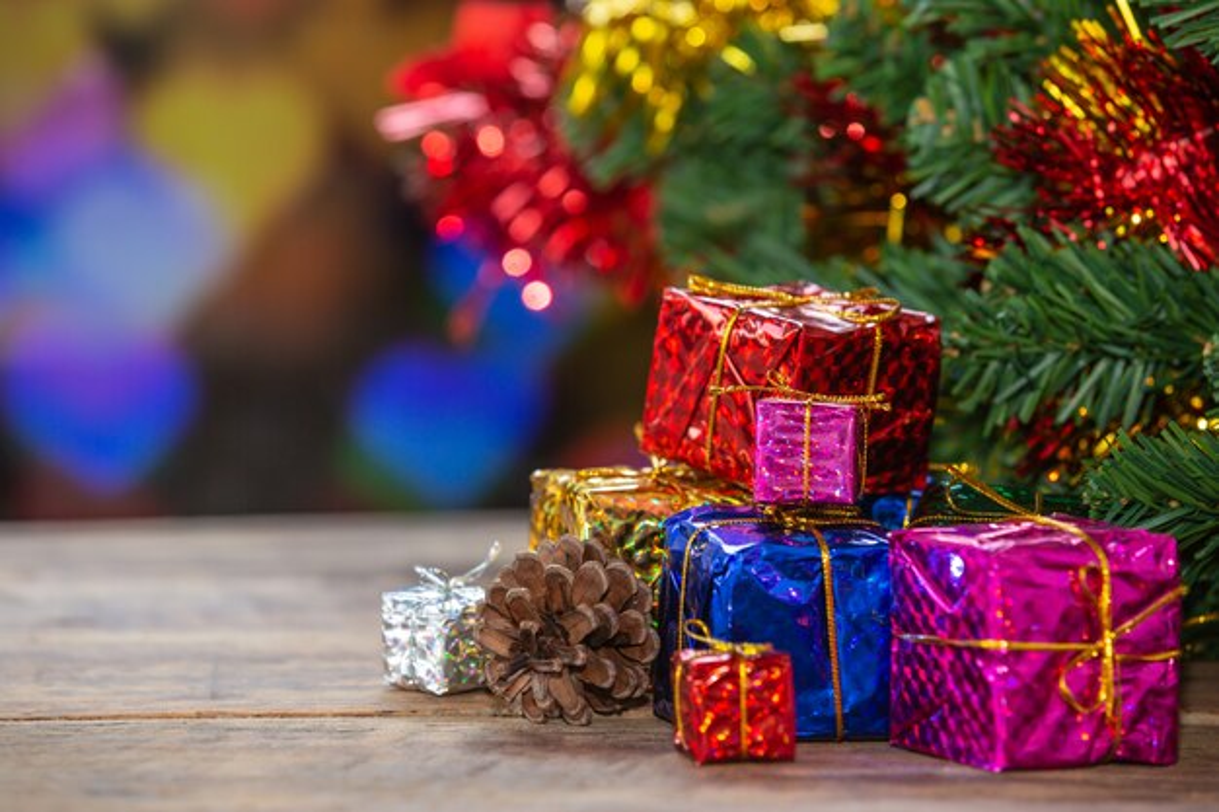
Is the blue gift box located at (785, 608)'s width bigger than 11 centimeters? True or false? false
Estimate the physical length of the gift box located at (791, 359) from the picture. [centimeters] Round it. about 7 centimeters
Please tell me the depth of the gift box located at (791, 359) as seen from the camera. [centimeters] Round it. about 67 centimeters
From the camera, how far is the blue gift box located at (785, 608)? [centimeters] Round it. about 64 centimeters
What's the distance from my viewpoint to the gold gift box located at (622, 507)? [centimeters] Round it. about 69 centimeters
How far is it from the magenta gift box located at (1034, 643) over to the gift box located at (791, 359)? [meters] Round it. about 0.10 meters
